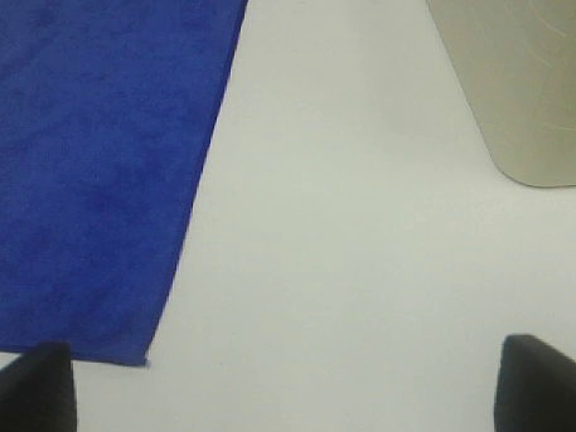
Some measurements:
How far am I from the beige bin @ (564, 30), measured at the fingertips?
approximately 314 mm

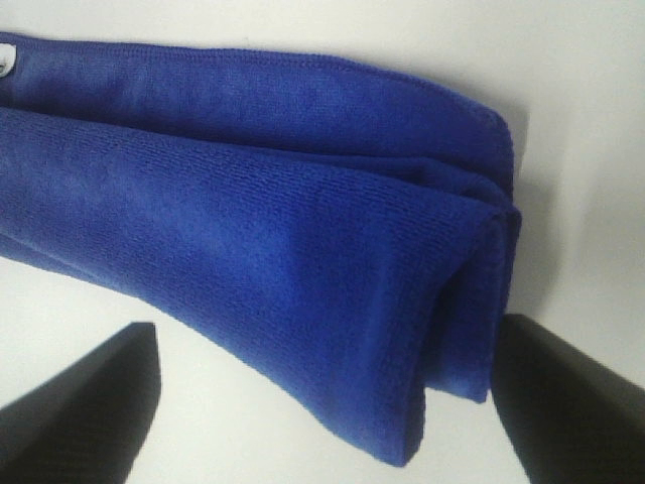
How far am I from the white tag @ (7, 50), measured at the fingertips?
approximately 228 mm

